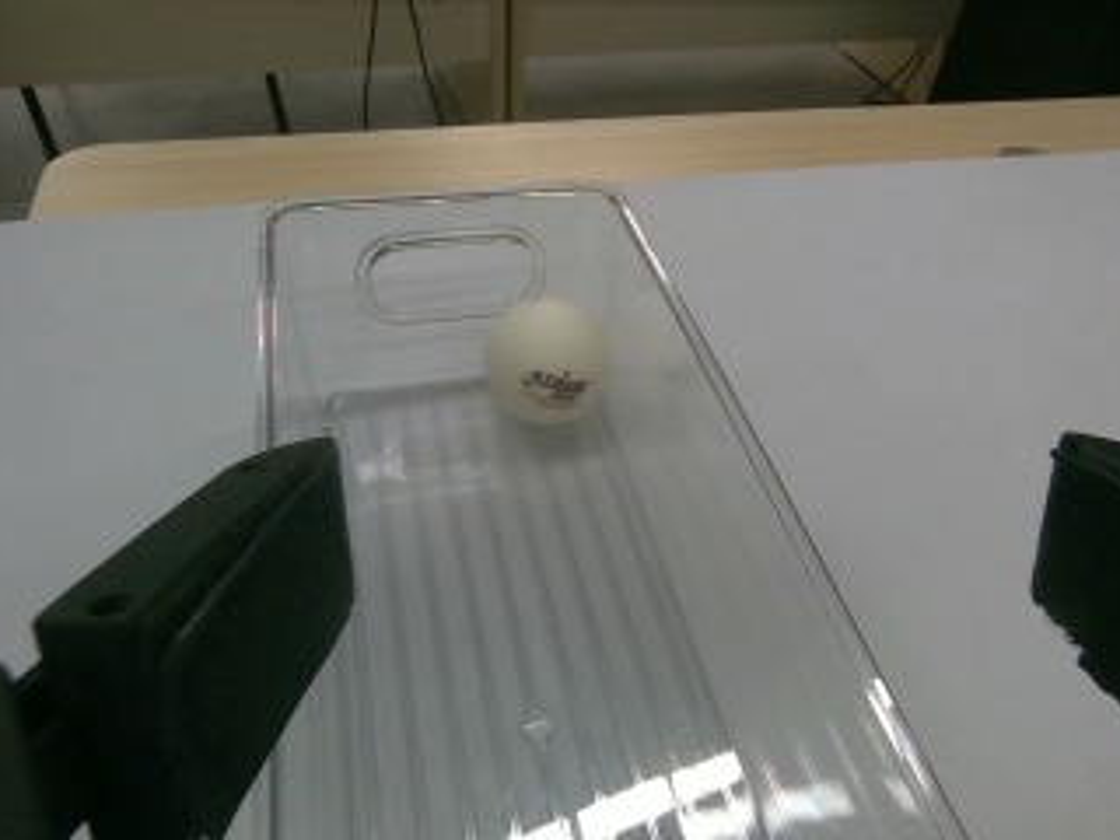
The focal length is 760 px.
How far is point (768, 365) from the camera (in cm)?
29.1
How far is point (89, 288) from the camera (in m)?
0.279
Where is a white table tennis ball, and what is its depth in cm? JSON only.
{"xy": [547, 344], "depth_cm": 22.9}
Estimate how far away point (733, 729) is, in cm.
19.6
